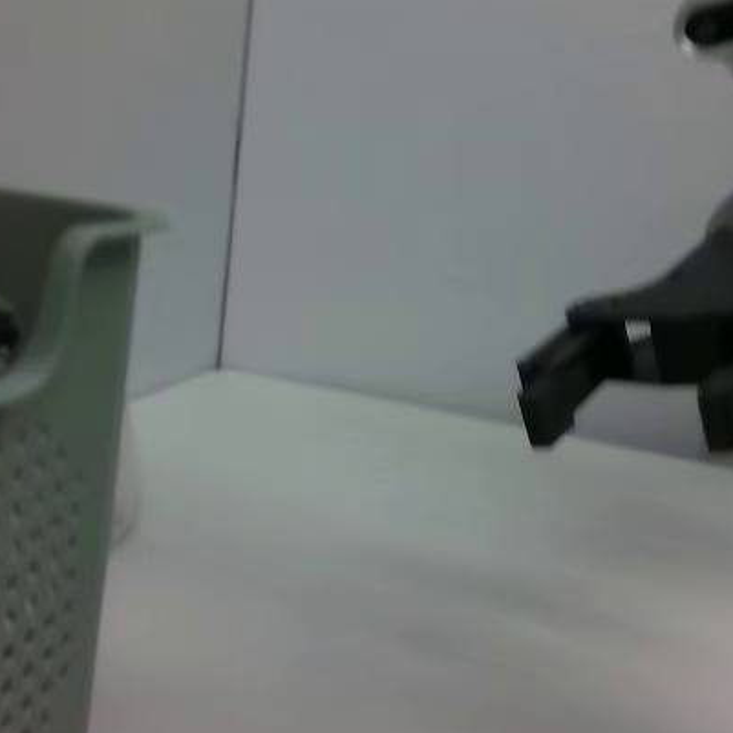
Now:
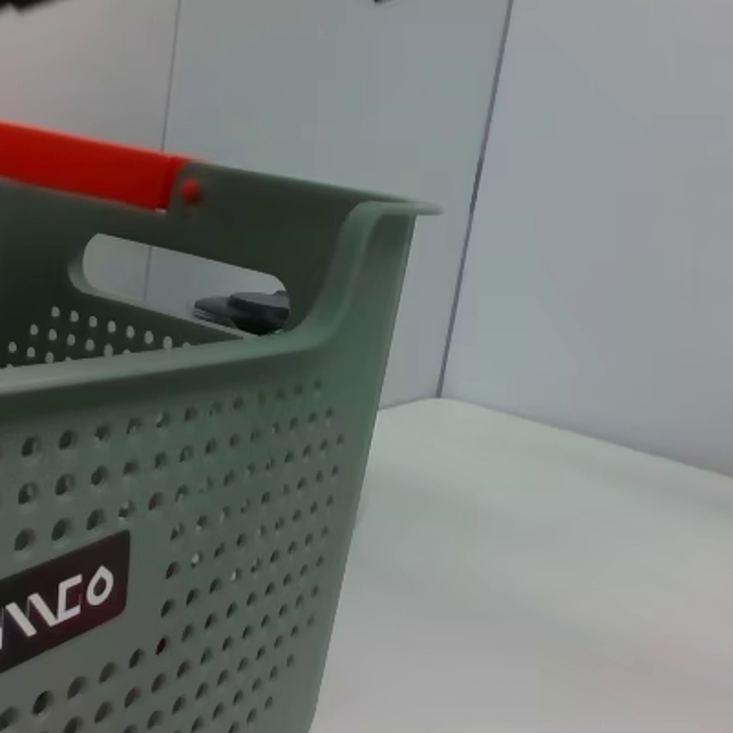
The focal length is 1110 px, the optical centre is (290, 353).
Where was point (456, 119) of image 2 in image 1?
[207, 88]
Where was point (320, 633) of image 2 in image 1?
[77, 679]
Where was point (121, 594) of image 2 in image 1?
out of view
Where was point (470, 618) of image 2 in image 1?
[251, 614]
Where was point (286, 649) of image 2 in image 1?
[37, 707]
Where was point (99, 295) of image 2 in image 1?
out of view
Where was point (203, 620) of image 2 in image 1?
out of view
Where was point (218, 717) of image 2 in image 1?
out of view
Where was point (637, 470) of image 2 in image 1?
[412, 428]
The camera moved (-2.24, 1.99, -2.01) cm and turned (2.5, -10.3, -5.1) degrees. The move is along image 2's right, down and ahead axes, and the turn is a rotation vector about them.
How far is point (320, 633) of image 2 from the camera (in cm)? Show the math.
Match in image 1: (77, 679)
Lens distortion: small
Without the rotation = (77, 679) rotated by (-2.5, 10.3, 5.1) degrees = (247, 714)
Disparity in y = 714 - 633 = 81 px
Pixels from centre = 714 - 353 = 361 px
Depth = (focal length * move down - pixels from centre * move ahead) / disparity = (1110 * 1.99 - 361 * (-2.01)) / 81 = (2208.9 - (-725.61)) / 81 = 2934.51 / 81 = 36.2 cm
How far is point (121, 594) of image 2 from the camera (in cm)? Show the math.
Match in image 1: out of view, so can't triangulate
Depth ≈ 26.4 cm
